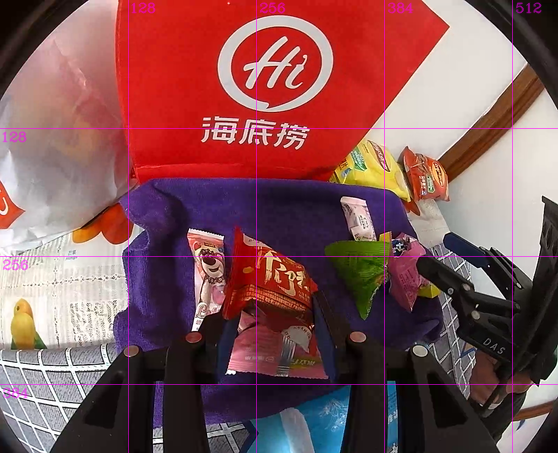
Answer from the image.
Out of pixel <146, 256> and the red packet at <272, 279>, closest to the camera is the red packet at <272, 279>.
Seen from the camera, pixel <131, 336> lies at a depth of 11.1 cm.
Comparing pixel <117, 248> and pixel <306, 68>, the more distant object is pixel <117, 248>.
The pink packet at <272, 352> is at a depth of 13.2 cm.
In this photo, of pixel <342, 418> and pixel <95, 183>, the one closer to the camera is pixel <342, 418>.
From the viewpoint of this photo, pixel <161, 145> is 15.2 cm away.
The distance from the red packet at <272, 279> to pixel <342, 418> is 12.1 cm.
